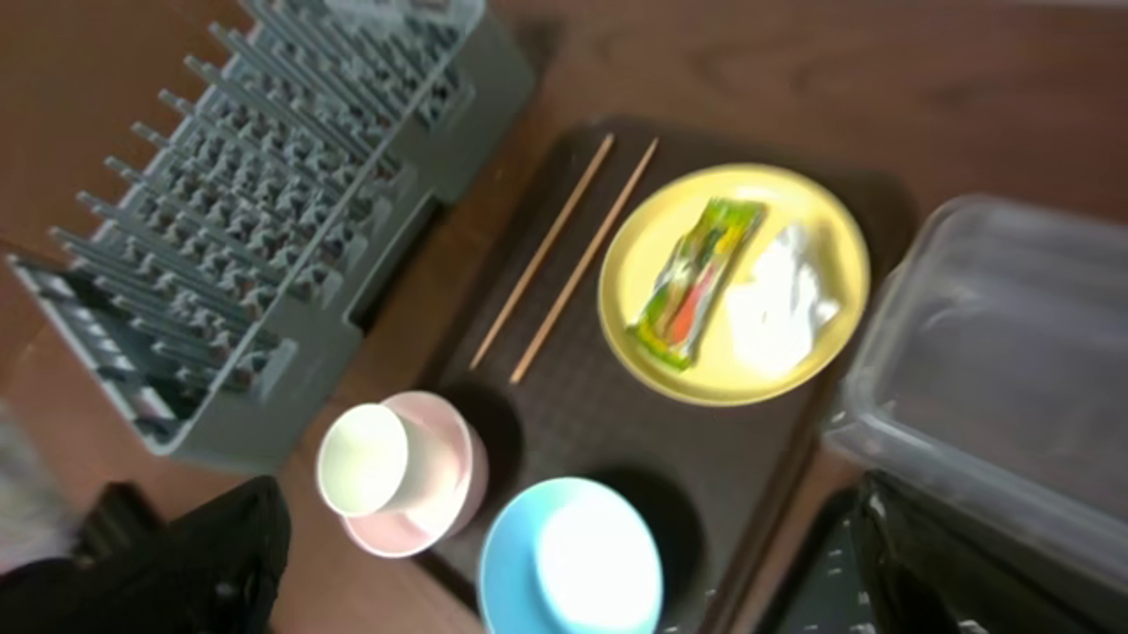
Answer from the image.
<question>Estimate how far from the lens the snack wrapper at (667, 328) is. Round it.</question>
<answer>I'd estimate 42 cm.</answer>
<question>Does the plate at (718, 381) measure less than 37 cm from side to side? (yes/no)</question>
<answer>yes</answer>
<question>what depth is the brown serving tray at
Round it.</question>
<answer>It's 39 cm away.</answer>
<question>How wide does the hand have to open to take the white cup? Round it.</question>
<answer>Around 10 cm, I'd say.</answer>
